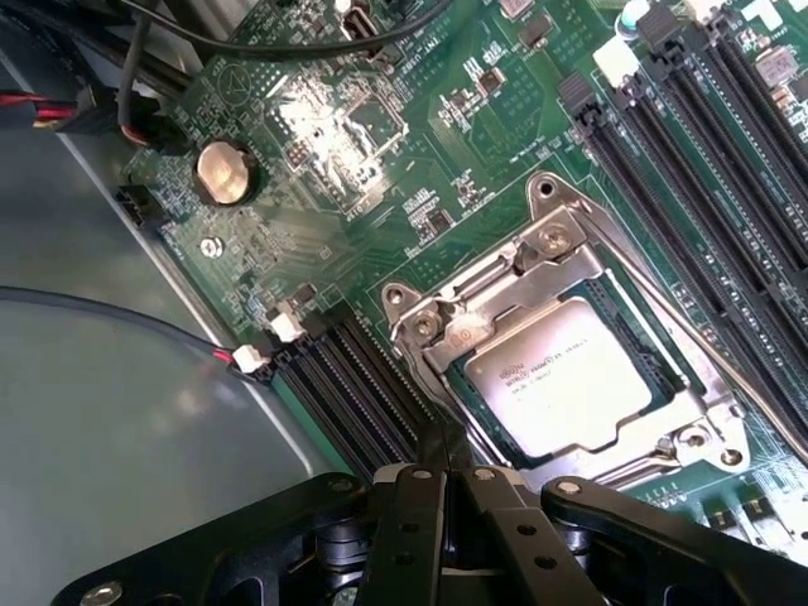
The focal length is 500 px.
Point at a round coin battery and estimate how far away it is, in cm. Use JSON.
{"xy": [224, 171], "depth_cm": 16.4}
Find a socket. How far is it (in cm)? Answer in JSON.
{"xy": [436, 331], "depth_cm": 15.5}
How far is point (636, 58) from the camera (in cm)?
11.3
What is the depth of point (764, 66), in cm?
11.6
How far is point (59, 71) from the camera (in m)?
0.19
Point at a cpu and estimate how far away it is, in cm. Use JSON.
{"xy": [575, 374], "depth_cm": 14.4}
